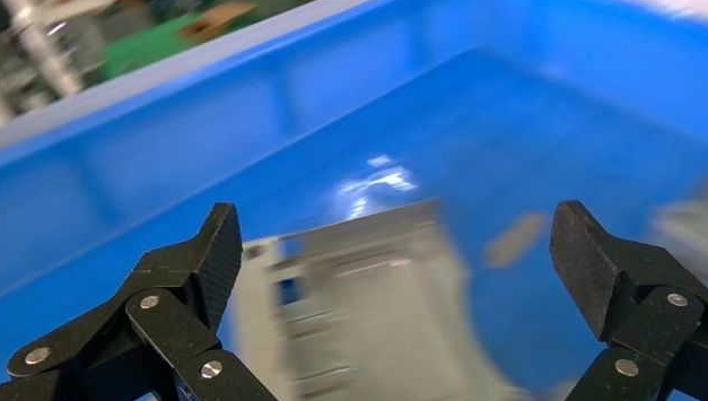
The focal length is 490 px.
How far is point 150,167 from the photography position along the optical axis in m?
0.341

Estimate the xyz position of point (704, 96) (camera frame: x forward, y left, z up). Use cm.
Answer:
(33.3, -24.4, 7.2)

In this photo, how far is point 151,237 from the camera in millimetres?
343

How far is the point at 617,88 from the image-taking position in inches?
15.03

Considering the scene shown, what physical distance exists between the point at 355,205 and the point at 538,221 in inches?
4.78

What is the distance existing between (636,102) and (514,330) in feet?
0.746

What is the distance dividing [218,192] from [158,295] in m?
0.263

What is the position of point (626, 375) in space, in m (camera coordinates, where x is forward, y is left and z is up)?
(0.084, -0.046, -0.030)

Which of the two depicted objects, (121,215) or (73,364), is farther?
(121,215)

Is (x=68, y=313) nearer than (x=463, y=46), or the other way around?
(x=68, y=313)

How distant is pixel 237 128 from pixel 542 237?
225 mm

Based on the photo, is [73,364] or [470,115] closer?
[73,364]

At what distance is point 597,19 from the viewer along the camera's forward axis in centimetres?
37.1

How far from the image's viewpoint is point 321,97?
15.49 inches

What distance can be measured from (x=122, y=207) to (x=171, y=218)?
33 mm

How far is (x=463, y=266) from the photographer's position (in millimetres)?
293

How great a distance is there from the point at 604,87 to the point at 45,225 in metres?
0.420

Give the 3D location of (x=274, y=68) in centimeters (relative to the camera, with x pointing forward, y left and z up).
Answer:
(35.9, 5.8, 9.7)

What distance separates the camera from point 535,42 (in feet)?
1.382

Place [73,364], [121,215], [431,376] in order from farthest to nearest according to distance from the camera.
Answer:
[121,215]
[431,376]
[73,364]

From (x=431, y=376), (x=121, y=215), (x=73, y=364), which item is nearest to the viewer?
(x=73, y=364)

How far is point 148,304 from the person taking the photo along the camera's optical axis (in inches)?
4.26

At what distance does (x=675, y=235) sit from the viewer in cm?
28.9
